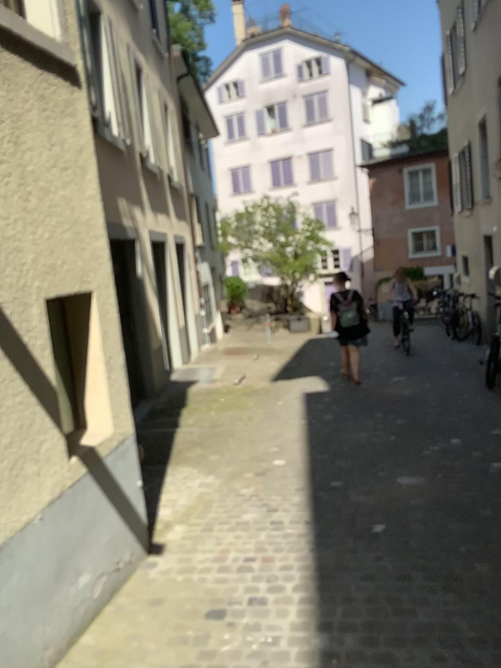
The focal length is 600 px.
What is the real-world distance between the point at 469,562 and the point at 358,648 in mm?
896

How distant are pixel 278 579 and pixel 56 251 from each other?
1898 mm

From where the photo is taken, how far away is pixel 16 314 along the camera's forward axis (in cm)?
235

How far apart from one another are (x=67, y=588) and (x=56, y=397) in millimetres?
816

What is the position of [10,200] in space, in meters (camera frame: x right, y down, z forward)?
(-0.96, -0.53, 2.37)

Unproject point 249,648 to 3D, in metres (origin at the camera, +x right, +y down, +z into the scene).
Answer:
(0.00, 1.26, 2.42)

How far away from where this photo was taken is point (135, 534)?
334 cm

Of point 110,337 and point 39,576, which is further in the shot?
point 110,337

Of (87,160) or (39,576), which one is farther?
(87,160)

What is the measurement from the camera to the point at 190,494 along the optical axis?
4349mm

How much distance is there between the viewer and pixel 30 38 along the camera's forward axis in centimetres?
257

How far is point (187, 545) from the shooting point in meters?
3.47

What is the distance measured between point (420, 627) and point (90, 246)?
7.60 feet

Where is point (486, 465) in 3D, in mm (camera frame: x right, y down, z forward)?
(1730, 965, 4380)

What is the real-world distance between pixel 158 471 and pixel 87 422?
82cm

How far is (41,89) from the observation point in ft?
8.80

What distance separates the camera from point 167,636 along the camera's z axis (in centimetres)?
255

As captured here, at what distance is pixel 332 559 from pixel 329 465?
5.22ft

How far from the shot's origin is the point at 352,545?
325cm

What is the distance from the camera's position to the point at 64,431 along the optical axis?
2.70 m
